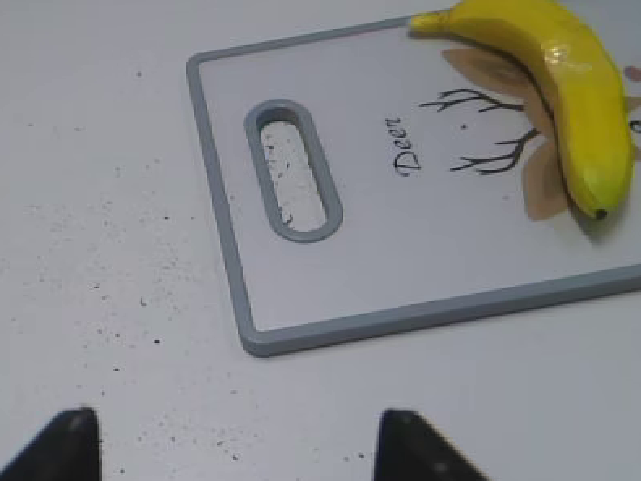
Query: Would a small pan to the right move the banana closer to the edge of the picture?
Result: no
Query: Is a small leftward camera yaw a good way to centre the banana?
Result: no
